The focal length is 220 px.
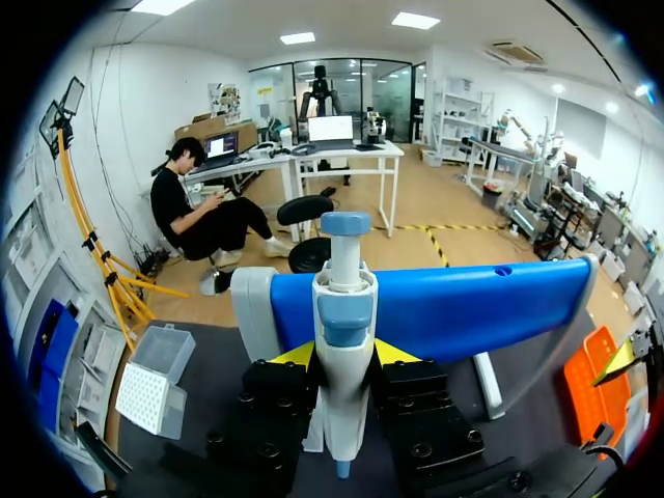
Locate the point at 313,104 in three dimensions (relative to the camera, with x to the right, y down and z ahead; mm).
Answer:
(-383, -2076, 2390)

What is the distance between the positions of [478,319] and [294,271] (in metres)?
1.054

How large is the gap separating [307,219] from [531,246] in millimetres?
2313

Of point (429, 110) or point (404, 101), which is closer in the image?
point (429, 110)

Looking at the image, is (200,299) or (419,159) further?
(419,159)

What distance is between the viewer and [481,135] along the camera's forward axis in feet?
11.147

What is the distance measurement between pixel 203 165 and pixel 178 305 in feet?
3.818

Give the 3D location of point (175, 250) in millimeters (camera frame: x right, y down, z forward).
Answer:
(-1674, -94, 1752)

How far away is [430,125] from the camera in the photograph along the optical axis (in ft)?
11.916

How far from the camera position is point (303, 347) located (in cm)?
10.2

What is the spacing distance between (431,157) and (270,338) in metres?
4.143

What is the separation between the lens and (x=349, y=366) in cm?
8.5

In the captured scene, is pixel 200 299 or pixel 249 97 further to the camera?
pixel 249 97

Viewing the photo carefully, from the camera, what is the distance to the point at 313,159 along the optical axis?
1.361m

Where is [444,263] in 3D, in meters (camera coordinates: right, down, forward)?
(0.805, 0.025, 1.614)

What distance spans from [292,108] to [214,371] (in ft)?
18.391

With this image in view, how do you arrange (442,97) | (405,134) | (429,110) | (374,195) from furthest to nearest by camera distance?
(405,134)
(429,110)
(442,97)
(374,195)

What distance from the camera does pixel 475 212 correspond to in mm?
2238

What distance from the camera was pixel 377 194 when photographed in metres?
2.565

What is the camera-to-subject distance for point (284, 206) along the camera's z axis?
1.136 metres

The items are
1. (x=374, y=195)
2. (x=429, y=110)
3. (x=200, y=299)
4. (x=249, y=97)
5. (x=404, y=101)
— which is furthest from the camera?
(x=404, y=101)

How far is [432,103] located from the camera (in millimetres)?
3283

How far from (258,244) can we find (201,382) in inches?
67.55
